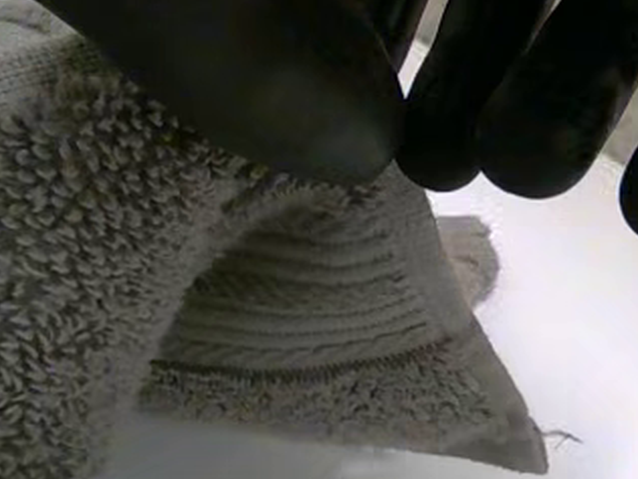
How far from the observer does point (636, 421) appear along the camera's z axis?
32.4cm

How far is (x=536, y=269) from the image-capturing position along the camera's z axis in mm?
421

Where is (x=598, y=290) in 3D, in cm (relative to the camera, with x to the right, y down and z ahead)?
(15.5, 2.8, 42.5)

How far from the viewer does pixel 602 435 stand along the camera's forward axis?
1.011ft

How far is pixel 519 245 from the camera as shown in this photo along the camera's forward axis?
0.439m

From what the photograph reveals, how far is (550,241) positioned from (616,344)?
9.6 cm

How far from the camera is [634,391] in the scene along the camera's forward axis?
344 millimetres

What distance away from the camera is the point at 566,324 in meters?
0.381

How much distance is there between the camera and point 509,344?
1.138ft

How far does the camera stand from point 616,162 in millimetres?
619

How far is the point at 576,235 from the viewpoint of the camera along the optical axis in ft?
1.573

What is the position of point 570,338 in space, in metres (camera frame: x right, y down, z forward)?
(0.121, 0.048, 0.370)

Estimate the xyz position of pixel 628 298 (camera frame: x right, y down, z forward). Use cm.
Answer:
(17.4, 3.3, 43.0)
